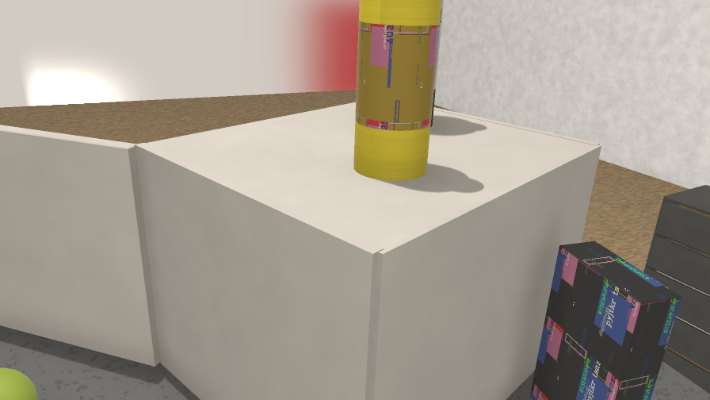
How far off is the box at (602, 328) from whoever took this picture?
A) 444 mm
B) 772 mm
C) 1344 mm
A
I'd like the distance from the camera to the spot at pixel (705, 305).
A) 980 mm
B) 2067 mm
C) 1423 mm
C
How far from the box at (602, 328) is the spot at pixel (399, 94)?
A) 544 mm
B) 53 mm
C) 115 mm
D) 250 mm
D
